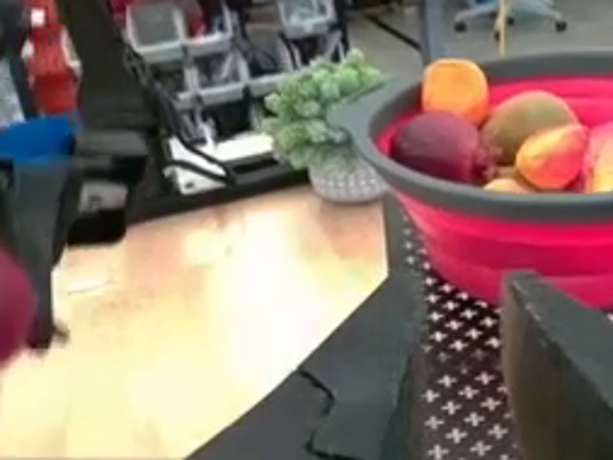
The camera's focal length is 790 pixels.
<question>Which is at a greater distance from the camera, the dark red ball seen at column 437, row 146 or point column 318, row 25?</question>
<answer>point column 318, row 25</answer>
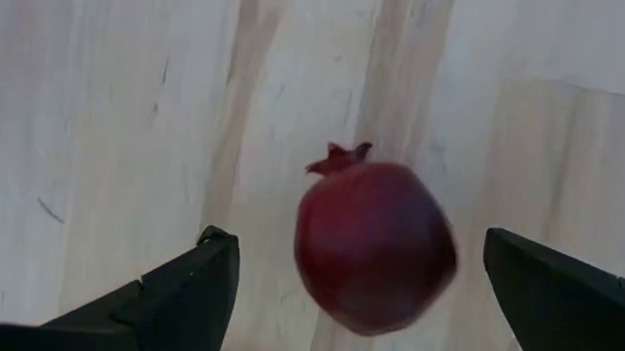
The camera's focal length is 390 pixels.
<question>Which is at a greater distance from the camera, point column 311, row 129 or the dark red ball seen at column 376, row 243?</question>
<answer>point column 311, row 129</answer>
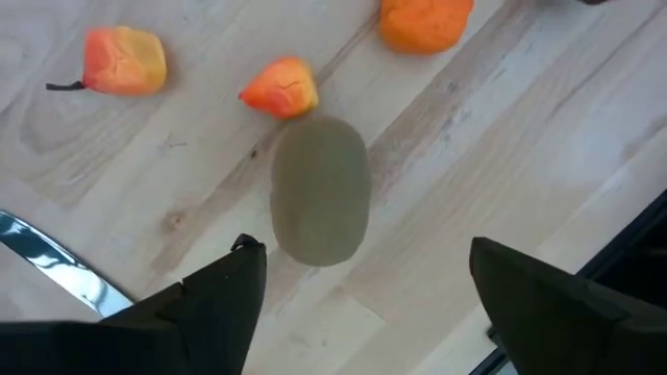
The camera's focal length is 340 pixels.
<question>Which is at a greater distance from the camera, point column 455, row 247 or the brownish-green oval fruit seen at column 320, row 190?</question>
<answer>point column 455, row 247</answer>
